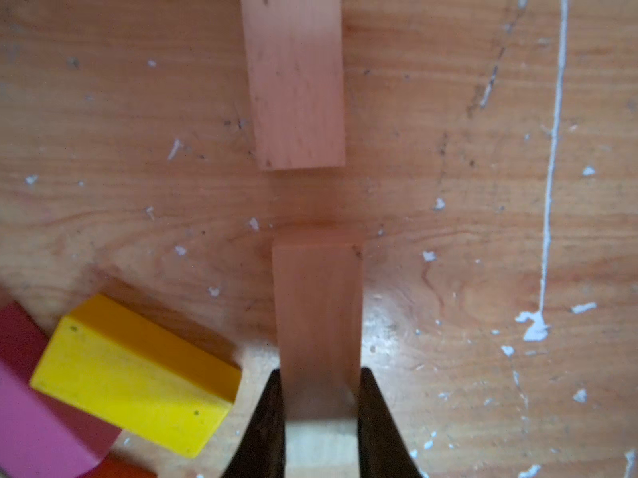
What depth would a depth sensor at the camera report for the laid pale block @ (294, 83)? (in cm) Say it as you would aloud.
seven centimetres

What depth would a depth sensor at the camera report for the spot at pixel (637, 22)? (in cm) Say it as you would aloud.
eight centimetres

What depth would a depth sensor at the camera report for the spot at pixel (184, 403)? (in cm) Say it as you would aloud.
nine centimetres

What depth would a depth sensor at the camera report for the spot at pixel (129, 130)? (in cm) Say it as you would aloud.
eight centimetres

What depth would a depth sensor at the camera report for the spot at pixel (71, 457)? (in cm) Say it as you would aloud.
ten centimetres

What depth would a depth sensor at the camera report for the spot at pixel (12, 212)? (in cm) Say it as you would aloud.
nine centimetres

